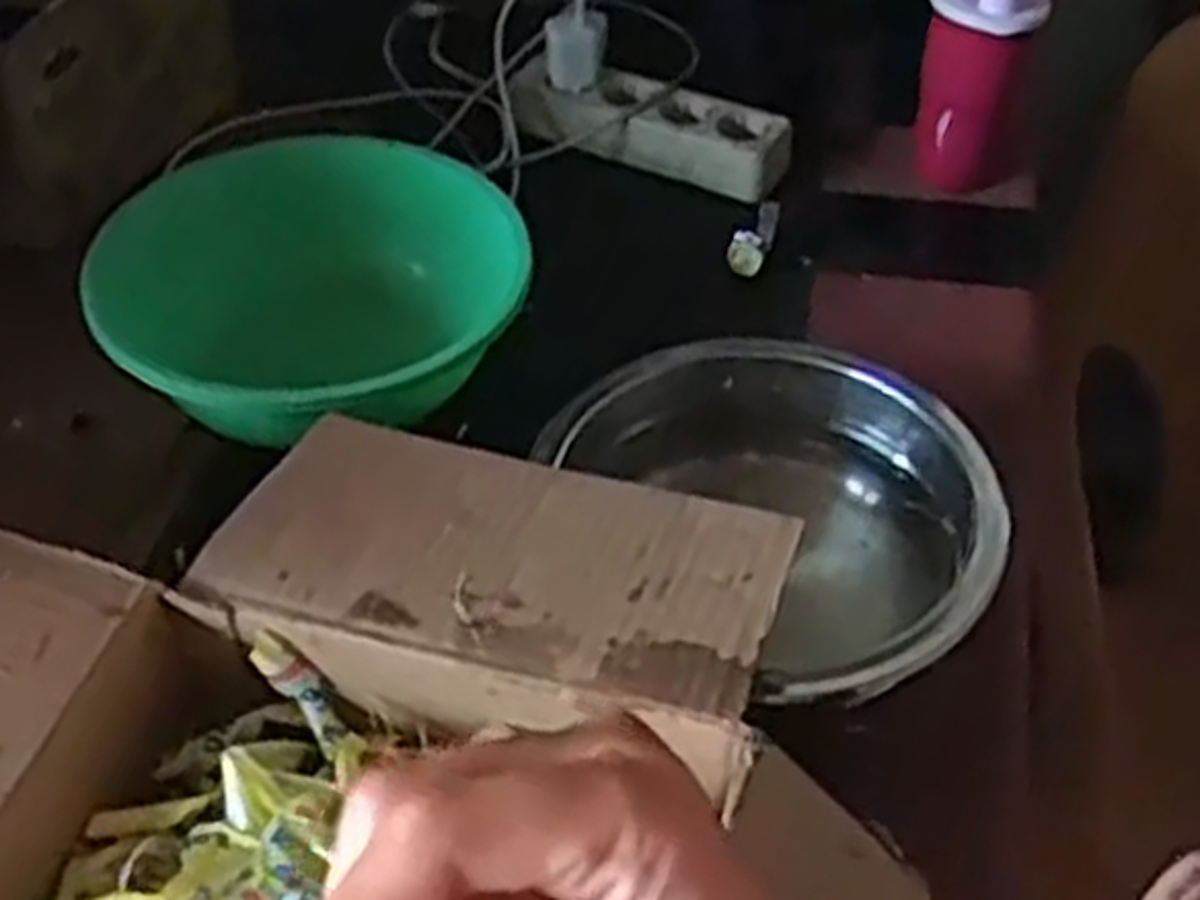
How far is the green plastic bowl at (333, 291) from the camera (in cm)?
82.3
